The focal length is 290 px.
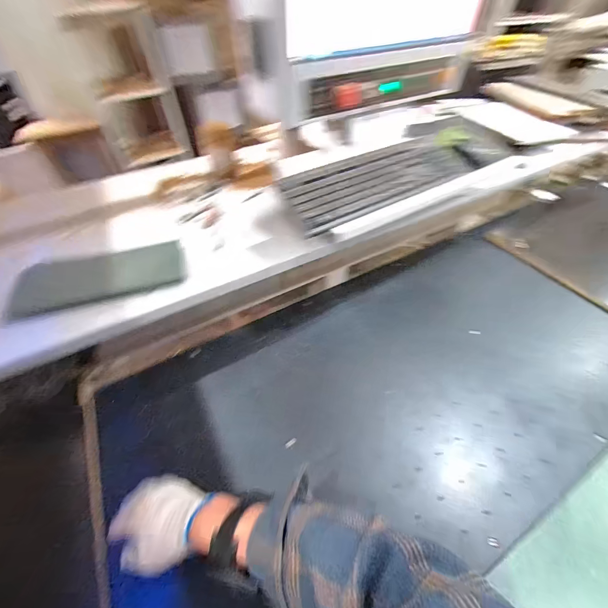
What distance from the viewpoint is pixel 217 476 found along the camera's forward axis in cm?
56.2

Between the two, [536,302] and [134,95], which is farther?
[134,95]

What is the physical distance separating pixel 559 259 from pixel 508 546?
87.3 cm

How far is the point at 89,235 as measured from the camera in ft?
3.240

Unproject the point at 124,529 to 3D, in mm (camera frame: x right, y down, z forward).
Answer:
(-246, 308, 401)

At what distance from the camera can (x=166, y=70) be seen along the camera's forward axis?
1279 mm

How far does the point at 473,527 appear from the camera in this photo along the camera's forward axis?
464 mm

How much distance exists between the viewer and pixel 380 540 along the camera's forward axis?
258mm

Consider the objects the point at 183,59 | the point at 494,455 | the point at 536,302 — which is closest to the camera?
the point at 494,455

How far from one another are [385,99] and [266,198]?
36.4 centimetres

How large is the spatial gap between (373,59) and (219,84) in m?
1.116

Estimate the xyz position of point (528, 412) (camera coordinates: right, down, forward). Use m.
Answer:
(0.444, 0.215, 0.581)

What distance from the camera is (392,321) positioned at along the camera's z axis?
2.431 ft

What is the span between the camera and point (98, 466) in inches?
20.28

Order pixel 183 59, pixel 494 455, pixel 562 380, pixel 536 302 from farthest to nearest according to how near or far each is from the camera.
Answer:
pixel 183 59 → pixel 536 302 → pixel 562 380 → pixel 494 455

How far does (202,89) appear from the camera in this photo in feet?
4.443

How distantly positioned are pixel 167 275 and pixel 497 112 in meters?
1.471

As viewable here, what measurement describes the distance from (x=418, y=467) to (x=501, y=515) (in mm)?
131

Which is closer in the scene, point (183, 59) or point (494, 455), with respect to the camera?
point (494, 455)

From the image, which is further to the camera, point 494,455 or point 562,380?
point 562,380

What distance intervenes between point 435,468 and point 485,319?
1.210 ft

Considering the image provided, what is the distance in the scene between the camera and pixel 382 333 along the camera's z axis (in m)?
0.726

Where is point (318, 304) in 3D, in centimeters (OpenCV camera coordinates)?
(3.8, 0.2, 75.8)
